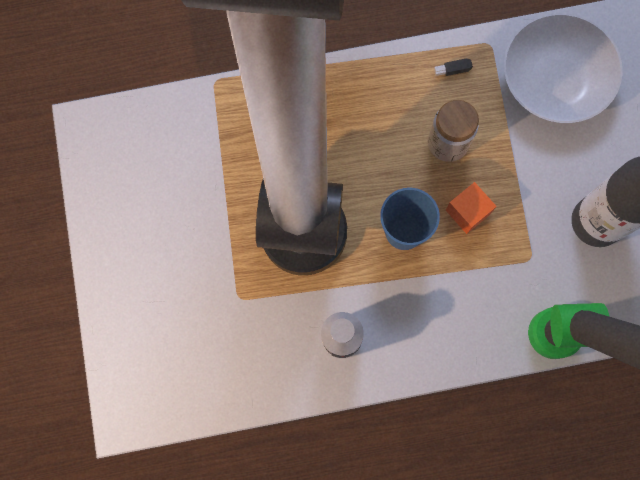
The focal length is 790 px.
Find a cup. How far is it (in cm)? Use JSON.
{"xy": [409, 218], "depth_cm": 112.6}
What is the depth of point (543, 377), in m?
1.67
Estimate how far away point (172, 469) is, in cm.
165.5
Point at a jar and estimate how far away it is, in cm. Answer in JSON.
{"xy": [453, 130], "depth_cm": 105.2}
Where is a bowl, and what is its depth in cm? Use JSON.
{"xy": [563, 68], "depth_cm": 116.8}
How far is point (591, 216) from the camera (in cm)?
104.1
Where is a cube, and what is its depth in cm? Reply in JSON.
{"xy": [470, 207], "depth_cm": 108.5}
